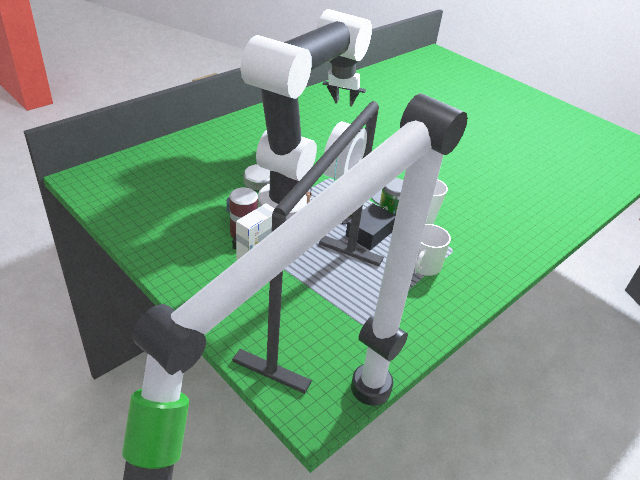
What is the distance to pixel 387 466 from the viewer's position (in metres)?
1.983

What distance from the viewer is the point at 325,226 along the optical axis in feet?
2.379

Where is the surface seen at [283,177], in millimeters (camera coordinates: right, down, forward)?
(-90, -154, 1456)

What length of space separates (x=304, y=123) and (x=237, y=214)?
24.62 inches

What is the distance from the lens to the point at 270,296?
3.304 ft

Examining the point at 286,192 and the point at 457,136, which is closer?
the point at 457,136

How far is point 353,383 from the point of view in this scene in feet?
3.672

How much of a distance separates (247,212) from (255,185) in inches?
8.90

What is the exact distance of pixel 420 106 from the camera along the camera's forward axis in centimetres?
75.0

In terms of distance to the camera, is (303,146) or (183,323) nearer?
(183,323)

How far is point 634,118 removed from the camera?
343.5 centimetres

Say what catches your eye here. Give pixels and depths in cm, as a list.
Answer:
- can (256, 177): 159.3 cm

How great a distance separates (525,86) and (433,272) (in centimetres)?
119.9

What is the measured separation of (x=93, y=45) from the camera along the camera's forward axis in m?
4.262

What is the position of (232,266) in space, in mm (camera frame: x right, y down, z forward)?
(-106, 32, 716)

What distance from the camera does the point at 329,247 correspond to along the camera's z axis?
1.446 metres

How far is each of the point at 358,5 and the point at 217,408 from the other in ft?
9.204

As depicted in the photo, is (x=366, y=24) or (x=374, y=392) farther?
(x=366, y=24)
